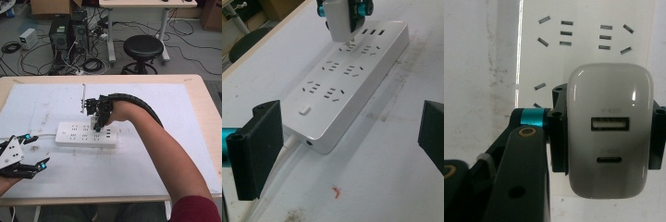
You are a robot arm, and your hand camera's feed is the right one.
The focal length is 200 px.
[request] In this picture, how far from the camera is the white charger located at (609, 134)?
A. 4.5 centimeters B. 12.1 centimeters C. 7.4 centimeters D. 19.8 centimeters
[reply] C. 7.4 centimeters
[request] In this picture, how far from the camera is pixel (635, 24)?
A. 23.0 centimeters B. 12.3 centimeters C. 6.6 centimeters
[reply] B. 12.3 centimeters
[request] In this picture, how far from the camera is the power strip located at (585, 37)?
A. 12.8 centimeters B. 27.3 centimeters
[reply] A. 12.8 centimeters
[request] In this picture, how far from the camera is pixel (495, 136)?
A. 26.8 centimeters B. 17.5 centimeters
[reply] B. 17.5 centimeters
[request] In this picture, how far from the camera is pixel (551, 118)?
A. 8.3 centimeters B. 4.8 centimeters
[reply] A. 8.3 centimeters
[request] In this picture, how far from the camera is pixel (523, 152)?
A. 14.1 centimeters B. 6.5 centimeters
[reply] B. 6.5 centimeters
